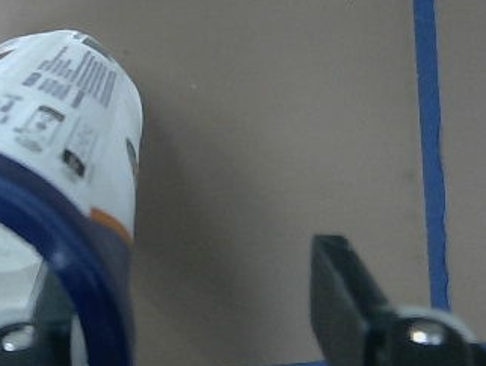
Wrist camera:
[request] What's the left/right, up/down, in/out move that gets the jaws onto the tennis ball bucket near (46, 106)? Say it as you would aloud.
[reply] left by thirty-six millimetres, up by thirty-six millimetres, forward by thirteen millimetres
